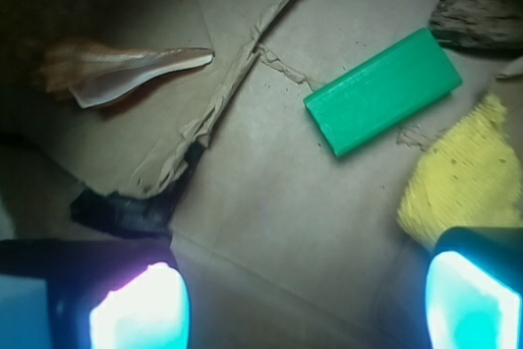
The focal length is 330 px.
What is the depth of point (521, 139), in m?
0.13
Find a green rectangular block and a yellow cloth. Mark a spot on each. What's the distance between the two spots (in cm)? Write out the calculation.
Green rectangular block: at (412, 74), depth: about 13.3 cm
Yellow cloth: at (464, 184), depth: about 11.9 cm
Gap in the image plane: about 4.6 cm
Depth gap = 13.3 - 11.9 = 1.4 cm
Straight-line distance = sqrt(gap in the image plane^2 + depth gap^2) = sqrt(4.6^2 + 1.4^2) = 4.8 cm
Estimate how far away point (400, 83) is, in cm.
13.3
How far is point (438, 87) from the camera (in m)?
0.13
